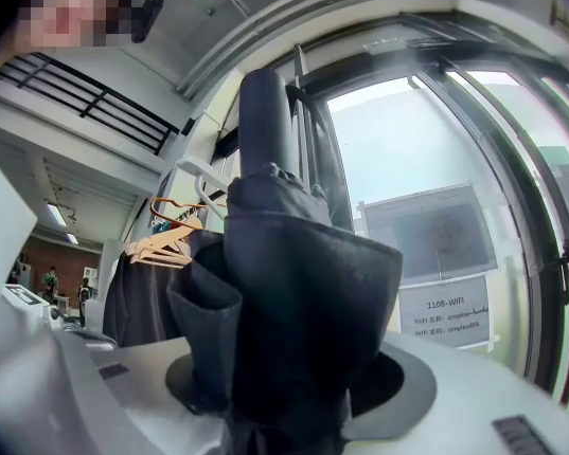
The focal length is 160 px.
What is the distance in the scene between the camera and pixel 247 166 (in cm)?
8.9

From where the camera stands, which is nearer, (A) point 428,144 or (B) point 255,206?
(B) point 255,206

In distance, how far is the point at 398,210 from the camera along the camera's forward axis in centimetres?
47.5

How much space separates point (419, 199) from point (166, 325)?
1169 millimetres

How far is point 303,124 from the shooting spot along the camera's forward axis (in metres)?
0.781

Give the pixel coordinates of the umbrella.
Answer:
[294, 315]

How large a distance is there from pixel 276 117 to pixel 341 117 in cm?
92.3

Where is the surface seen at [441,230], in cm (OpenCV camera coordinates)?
(49.2, -0.2, 37.3)

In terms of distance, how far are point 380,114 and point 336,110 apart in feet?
0.912

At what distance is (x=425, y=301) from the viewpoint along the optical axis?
1.126ft

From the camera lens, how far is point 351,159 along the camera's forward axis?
0.653 meters

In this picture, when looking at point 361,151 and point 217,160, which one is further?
point 217,160

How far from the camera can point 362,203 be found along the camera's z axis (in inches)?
22.20

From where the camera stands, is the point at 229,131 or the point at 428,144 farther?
the point at 229,131

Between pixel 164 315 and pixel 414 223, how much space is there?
109.0 centimetres

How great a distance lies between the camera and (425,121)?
49.0 cm

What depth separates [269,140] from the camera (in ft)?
0.288

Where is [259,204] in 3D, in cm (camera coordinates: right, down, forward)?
(-1.1, -1.0, 6.8)
